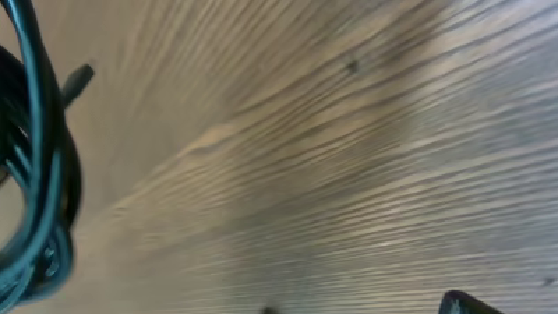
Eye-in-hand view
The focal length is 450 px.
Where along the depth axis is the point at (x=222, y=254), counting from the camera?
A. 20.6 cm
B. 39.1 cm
B
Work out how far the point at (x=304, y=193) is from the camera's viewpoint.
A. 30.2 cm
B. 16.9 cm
A
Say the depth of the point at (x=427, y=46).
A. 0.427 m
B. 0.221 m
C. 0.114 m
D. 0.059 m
B
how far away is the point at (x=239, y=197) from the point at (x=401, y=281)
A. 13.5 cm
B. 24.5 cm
A
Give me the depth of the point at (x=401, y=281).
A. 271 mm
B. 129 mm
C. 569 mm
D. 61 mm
A
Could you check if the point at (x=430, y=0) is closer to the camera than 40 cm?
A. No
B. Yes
B
